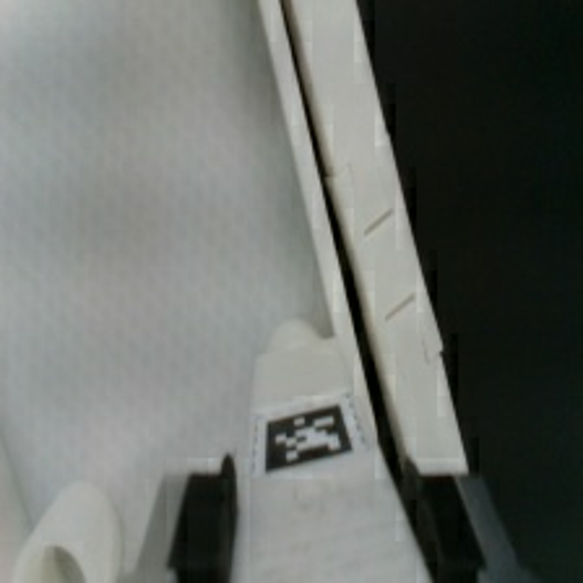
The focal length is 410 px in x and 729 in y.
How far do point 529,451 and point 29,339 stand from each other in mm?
222

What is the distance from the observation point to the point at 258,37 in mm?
167

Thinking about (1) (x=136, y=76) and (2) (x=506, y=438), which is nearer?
(1) (x=136, y=76)

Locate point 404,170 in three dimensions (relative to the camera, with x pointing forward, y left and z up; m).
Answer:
(0.176, -0.047, 0.028)

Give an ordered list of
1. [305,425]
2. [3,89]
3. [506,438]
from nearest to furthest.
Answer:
[305,425], [3,89], [506,438]

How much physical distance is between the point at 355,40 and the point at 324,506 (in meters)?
0.099

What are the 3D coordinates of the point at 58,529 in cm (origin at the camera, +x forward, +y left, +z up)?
(16.9, 9.7, -5.6)

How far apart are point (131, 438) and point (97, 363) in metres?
0.023

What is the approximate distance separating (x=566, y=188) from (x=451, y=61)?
0.061 m

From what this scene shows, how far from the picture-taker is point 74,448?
0.179 metres

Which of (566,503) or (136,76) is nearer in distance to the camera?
(136,76)

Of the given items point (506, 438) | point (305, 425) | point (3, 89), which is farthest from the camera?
point (506, 438)

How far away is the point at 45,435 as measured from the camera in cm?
17.8

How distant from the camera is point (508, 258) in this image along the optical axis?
0.595ft

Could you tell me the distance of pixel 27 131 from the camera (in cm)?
16.6

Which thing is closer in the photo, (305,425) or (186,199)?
(305,425)

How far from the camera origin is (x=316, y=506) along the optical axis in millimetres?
73

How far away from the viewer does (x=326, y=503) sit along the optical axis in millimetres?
74

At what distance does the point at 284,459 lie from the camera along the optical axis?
0.259 ft

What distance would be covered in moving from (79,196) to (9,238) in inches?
1.21

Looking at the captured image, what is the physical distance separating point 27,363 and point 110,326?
1.42 inches

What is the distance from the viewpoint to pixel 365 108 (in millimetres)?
145

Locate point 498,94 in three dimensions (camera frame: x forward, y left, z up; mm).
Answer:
(175, -86, 46)
